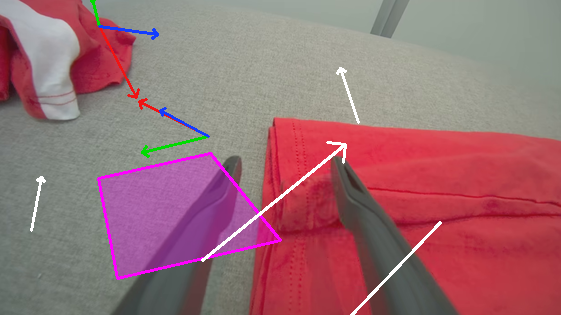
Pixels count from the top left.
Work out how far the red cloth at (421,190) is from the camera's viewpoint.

12.0 cm

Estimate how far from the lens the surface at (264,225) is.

12.2 cm

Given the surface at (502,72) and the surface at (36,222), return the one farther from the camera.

the surface at (502,72)

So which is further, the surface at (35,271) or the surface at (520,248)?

the surface at (520,248)

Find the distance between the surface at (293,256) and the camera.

11.2 cm

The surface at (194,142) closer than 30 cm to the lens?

yes

